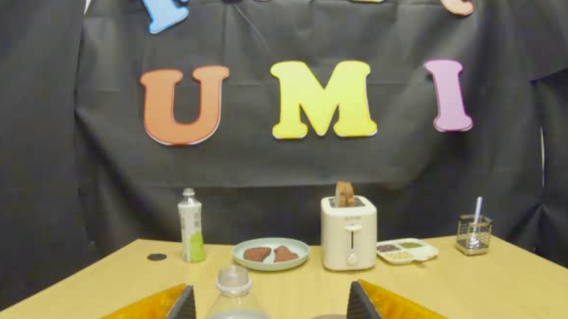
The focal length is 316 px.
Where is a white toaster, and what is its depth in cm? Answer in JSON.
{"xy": [347, 232], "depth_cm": 67.2}
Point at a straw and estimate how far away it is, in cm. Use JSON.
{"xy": [478, 208], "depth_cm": 74.5}
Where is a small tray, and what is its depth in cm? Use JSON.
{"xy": [405, 252], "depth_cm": 73.4}
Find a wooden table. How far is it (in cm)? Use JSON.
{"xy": [522, 294], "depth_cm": 40.7}
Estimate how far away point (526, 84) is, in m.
0.951
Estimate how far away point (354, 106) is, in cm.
100.7
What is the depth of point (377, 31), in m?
1.019
